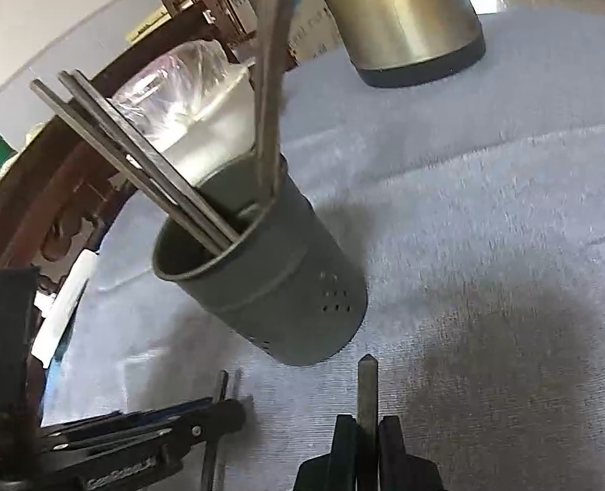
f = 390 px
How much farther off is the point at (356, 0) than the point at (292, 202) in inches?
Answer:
6.3 in.
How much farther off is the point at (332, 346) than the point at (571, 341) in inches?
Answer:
2.4 in.
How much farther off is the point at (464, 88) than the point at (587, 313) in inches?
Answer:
7.2 in.
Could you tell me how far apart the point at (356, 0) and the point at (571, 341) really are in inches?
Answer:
14.1 in.
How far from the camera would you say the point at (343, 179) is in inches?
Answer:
12.7 in.
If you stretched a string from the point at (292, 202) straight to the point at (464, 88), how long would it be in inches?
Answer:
10.5 in.
